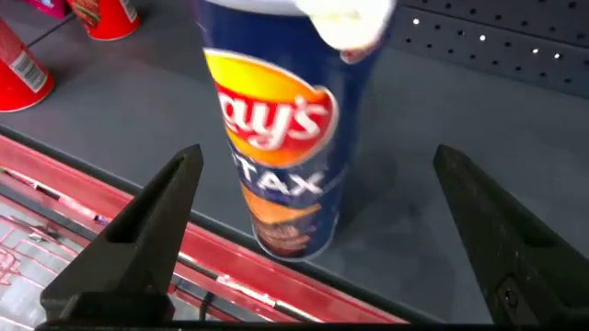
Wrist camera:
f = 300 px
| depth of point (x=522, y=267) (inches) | 2.9 |
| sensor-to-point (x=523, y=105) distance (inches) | 12.5 |
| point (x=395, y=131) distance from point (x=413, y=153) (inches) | 1.1 |
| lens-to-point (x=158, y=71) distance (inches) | 13.1 |
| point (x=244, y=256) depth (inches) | 8.7 |
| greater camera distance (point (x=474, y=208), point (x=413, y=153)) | point (x=413, y=153) |
